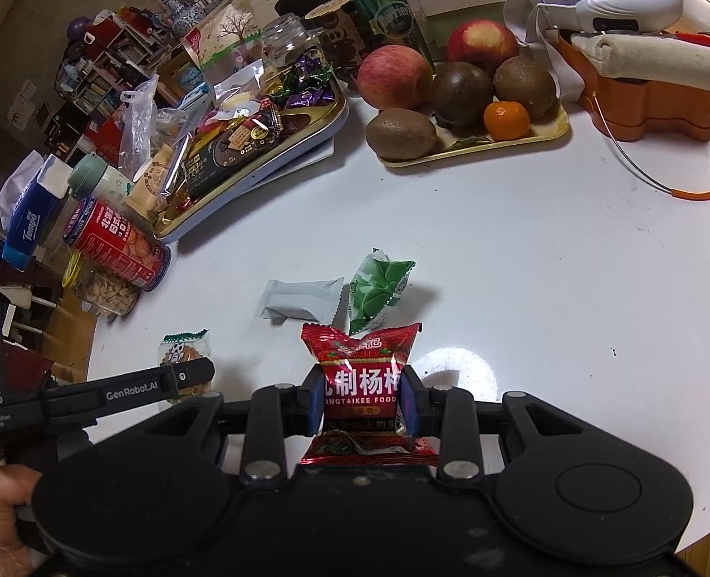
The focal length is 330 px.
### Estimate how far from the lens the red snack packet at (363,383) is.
roughly 12.9 cm

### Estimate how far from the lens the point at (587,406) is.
roughly 16.0 cm

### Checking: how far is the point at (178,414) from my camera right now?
roughly 7.6 cm

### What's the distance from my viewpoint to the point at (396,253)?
roughly 26.9 cm

